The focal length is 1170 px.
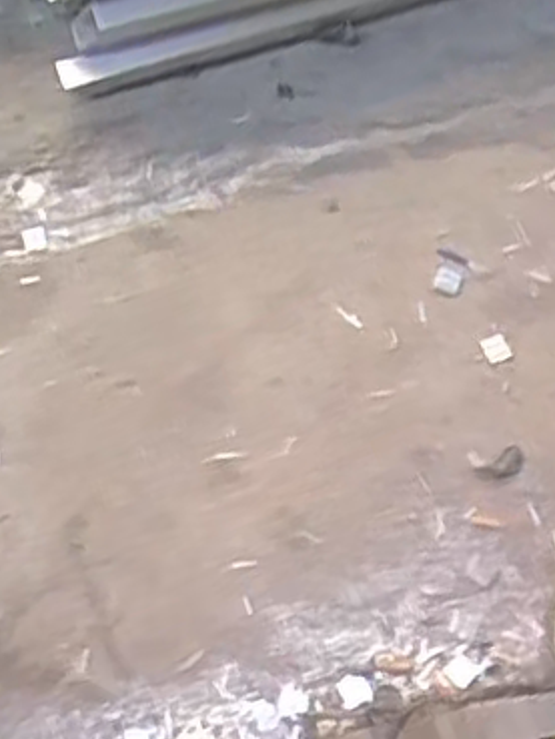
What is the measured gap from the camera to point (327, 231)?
1313mm

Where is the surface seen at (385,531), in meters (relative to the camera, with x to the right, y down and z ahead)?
(0.109, 0.165, 1.210)

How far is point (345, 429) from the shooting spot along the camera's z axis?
1246 mm

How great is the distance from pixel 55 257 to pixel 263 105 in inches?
12.41

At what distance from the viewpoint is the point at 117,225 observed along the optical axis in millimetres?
1326

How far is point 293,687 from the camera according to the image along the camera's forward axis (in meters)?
1.151

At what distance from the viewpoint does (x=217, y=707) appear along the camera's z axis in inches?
44.96

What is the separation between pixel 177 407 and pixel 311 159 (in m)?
0.338

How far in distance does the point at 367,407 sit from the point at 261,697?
1.045 feet

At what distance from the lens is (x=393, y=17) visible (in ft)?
4.711

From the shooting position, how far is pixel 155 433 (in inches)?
48.74

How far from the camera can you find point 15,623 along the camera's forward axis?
116.6 centimetres

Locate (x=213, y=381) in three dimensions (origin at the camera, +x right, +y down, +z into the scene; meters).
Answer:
(-0.070, 0.013, 1.260)

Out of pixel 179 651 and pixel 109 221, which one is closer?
pixel 179 651

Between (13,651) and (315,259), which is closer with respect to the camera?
(13,651)

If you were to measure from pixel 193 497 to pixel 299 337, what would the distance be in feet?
0.691

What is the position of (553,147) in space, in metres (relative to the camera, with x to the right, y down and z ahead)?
(0.317, -0.257, 1.374)

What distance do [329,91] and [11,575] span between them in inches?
26.64

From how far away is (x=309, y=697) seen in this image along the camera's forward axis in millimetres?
1146

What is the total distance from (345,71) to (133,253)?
1.147 feet

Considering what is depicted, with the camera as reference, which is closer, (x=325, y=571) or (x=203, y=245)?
(x=325, y=571)
